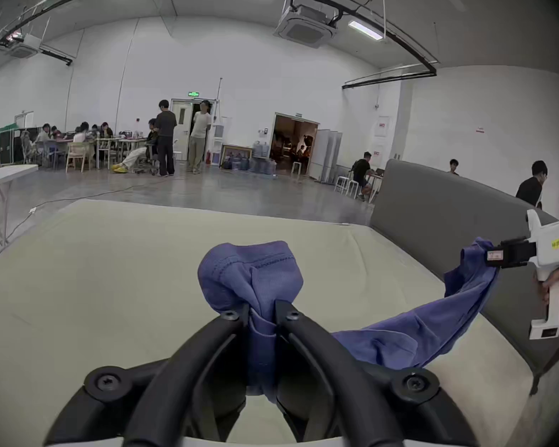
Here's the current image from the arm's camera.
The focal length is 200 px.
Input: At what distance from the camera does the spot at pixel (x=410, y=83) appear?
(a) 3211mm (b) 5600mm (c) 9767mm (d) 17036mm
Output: (b) 5600mm
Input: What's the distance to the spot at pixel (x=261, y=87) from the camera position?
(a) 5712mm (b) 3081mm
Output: (a) 5712mm
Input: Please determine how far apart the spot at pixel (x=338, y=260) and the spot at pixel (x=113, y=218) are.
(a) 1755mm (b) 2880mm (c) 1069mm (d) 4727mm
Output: (c) 1069mm
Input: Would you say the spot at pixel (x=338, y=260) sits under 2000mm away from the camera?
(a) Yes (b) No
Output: (a) Yes
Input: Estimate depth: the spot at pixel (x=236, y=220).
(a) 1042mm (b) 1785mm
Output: (a) 1042mm
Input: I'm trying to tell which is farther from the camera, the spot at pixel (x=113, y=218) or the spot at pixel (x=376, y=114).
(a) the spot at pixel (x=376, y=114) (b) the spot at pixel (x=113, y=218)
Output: (a) the spot at pixel (x=376, y=114)
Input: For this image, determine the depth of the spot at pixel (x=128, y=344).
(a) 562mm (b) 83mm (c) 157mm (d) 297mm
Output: (d) 297mm
